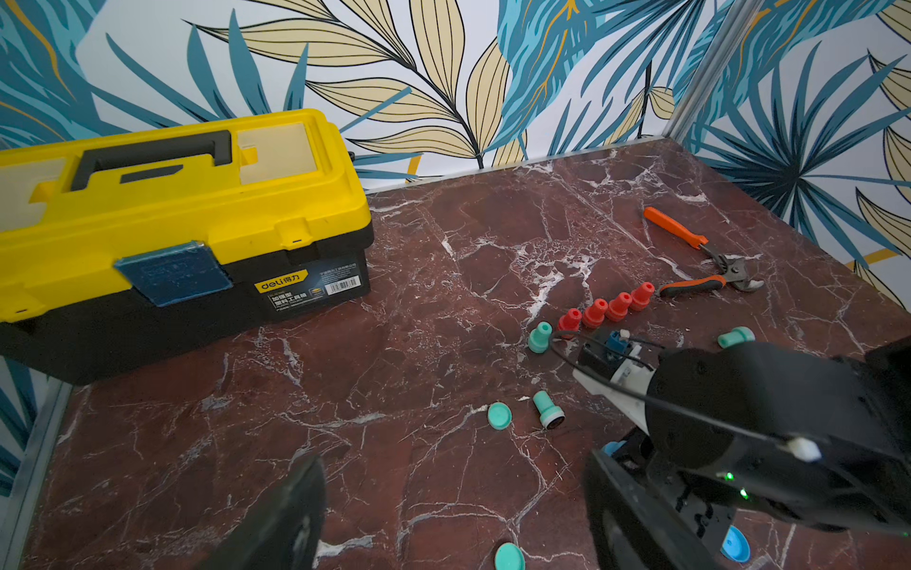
(1) Choose right or left: where are the gripper jaws relative to the yellow toolbox @ [178, 236] in the photo?
a. left
b. right
Solution: b
(2) is the teal cap @ [498, 412] on the right or left of the robot hand in this shot?
a. left
b. right
Solution: b
(3) If the teal cap @ [498, 412] were slid to the yellow toolbox @ [178, 236], which way would it move in the image, down or up?
a. down
b. up
Solution: b
